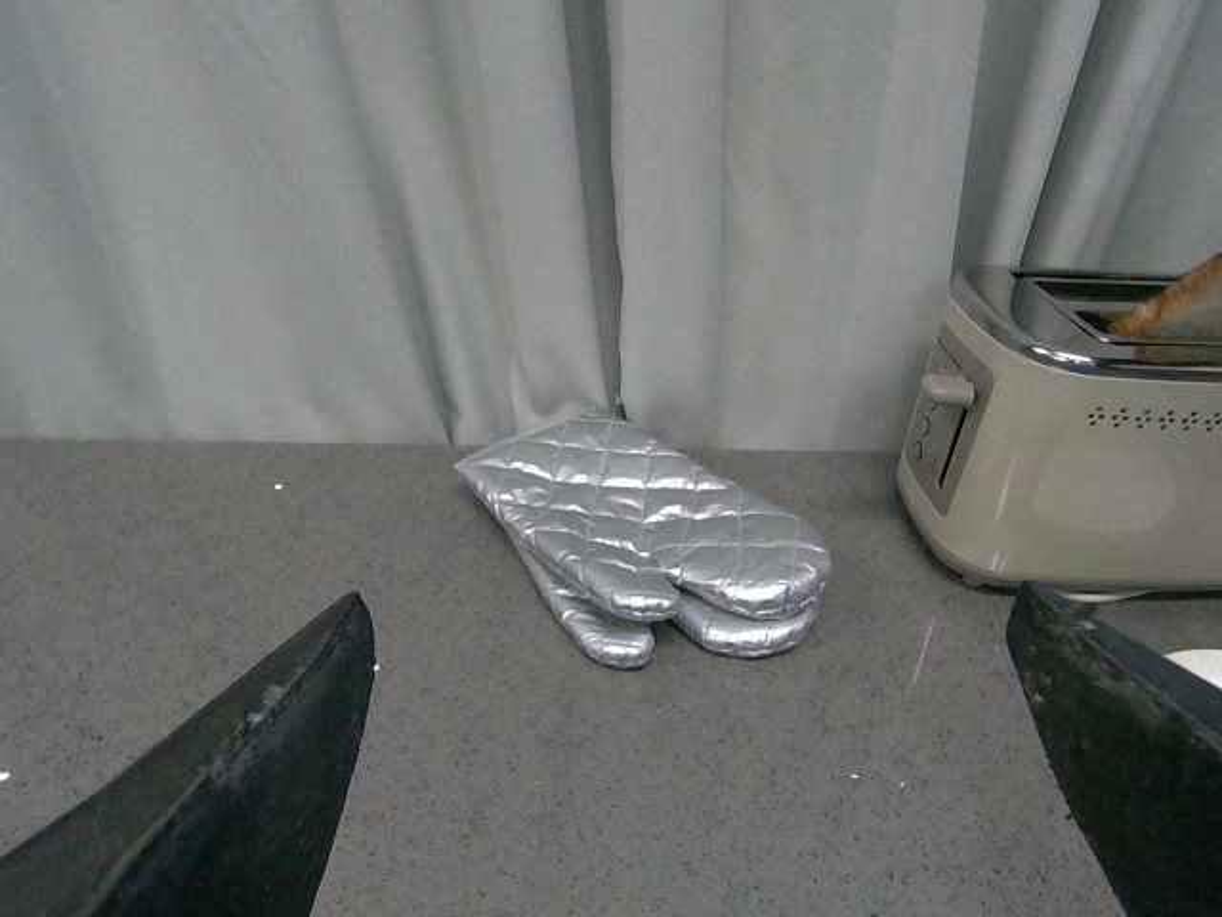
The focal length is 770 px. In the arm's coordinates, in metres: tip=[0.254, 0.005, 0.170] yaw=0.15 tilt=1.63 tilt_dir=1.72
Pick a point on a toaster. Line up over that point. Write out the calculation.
Toaster: pixel (1062, 453)
Going straight down, the gripper lands: below the picture
Error right in the picture ≈ 0.266 m
Error up in the picture ≈ 0.328 m
Picture right, in the arm's axes = (cos(yaw), sin(yaw)) = (cos(0.15), sin(0.15)) = (0.989, 0.149)
Picture up, in the arm's axes = (-sin(yaw), cos(yaw)) = (-0.149, 0.989)
Move = error right × picture right + error up × picture up = 0.266 × (0.989, 0.149) + 0.328 × (-0.149, 0.989) = (0.214, 0.364) m
New position = tip + move = (0.254, 0.005) + (0.214, 0.364) = (0.468, 0.369) m
Length of the move = √(0.214² + 0.364²) = 0.422 m
Lined up already (within 0.02 m)? 0.422 ≥ 0.02, so no
